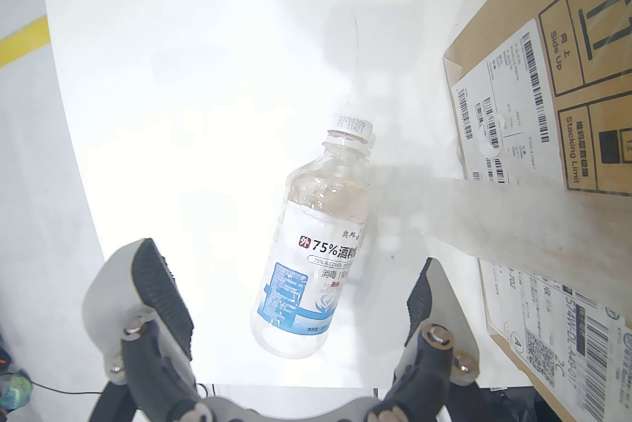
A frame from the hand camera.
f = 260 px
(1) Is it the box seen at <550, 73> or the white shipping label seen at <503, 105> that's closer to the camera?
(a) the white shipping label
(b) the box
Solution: b
